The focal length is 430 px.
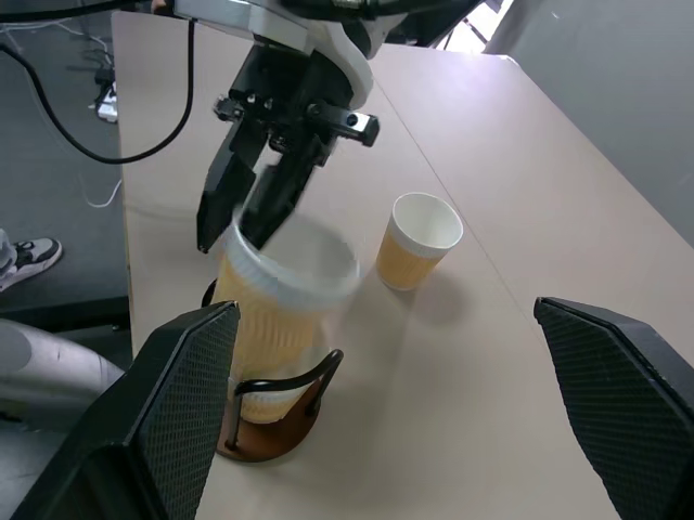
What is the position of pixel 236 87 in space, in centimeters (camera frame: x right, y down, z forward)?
(-5.0, -8.5, 20.7)

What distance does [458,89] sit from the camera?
0.78 meters

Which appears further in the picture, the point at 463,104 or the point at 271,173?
the point at 463,104

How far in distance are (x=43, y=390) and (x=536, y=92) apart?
3.163ft

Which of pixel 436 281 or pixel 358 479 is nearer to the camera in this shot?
pixel 358 479

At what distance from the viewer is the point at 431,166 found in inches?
24.32

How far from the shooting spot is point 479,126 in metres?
0.73

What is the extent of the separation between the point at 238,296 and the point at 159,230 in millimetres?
248

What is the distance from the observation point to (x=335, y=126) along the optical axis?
20.6 cm

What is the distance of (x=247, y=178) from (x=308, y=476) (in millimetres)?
234

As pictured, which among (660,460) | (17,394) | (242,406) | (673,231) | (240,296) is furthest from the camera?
(673,231)

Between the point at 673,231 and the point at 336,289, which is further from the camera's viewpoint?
the point at 673,231

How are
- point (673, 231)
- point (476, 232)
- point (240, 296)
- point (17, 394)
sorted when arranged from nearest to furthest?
point (240, 296), point (17, 394), point (476, 232), point (673, 231)

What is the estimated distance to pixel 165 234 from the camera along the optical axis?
42.0cm

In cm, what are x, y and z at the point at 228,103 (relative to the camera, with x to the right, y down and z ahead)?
(-5.9, -8.3, 22.5)

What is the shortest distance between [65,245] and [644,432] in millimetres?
1413

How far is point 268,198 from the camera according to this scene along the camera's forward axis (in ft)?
0.72

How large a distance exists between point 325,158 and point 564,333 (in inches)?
6.61

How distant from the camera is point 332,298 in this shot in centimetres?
21.5

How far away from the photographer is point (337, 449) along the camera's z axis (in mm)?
345

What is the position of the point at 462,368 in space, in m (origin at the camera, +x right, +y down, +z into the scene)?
(0.121, 0.108, 0.424)

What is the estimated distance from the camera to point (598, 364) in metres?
0.08

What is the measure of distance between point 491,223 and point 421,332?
0.722 feet
